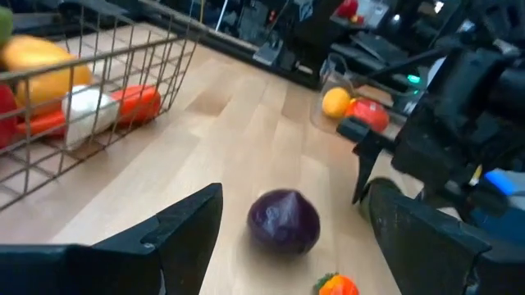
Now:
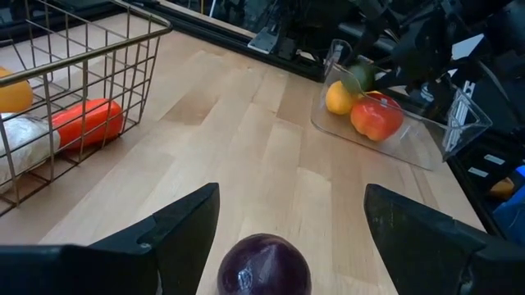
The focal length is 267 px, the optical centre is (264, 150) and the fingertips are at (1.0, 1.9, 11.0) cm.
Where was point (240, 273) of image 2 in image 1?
[268, 209]
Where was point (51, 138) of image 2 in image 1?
[117, 107]
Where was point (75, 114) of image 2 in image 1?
[130, 92]
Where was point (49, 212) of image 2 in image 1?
[107, 169]
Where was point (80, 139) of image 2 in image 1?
[132, 114]
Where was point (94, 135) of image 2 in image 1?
[141, 112]
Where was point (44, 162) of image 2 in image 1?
[107, 129]
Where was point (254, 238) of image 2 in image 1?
[276, 190]
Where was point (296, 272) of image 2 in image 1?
[310, 215]
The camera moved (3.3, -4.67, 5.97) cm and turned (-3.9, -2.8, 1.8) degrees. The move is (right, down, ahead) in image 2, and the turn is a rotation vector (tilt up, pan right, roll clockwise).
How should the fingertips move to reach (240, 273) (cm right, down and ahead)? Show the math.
Same point in image 1: (268, 209)
Lens distortion: small
Without the rotation = (268, 209) rotated by (3.9, 2.8, -1.8) degrees = (282, 190)
Shift in y = 190 − 273 = -83 px
Pixels from centre = 190 − 150 = 40 px
Depth = (focal length × move down − pixels from centre × move ahead) ÷ shift = (267 × (-4.67) − 40 × 5.97) ÷ (-83) = (-1246.89 − 238.8) ÷ (-83) = -1485.69 ÷ (-83) = 17.9 cm
Right of the camera = (x − centre x) × depth ÷ focal length = (240 − 264) × 17.9 ÷ 267 = -1.6 cm
Down from the camera = (y − centre y) × depth ÷ focal length = (273 − 150) × 17.9 ÷ 267 = 8.2 cm
From the fingertips = (right, down, depth) − fingertips = (-1.6, 8.2, 17.9) − (1.0, 1.9, 11.0) = (-2.6, 6.3, 6.9) cm
If I closed now, would that point be between the fingertips? no
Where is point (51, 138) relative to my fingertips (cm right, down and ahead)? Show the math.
Same point in image 1: (117, 107)
Lens distortion: small
Without the rotation = (117, 107) rotated by (3.9, 2.8, -1.8) degrees = (130, 94)
Shift in x = 130 − 51 = 79 px
Pixels from centre = 130 − 264 = -134 px
Depth = (focal length × move right − pixels from centre × move ahead) ÷ shift = (267 × 3.3 − (-134) × 5.97) ÷ 79 = (881.1 − (-799.98)) ÷ 79 = 1681.08 ÷ 79 = 21.3 cm
Right of the camera ≈ -17.3 cm
Down from the camera ≈ -1.0 cm
From the fingertips = (right, down, depth) − fingertips = (-17.3, -1.0, 21.3) − (1.0, 1.9, 11.0) = (-18.3, -2.9, 10.3) cm
If I closed now, would that point be between the fingertips? no
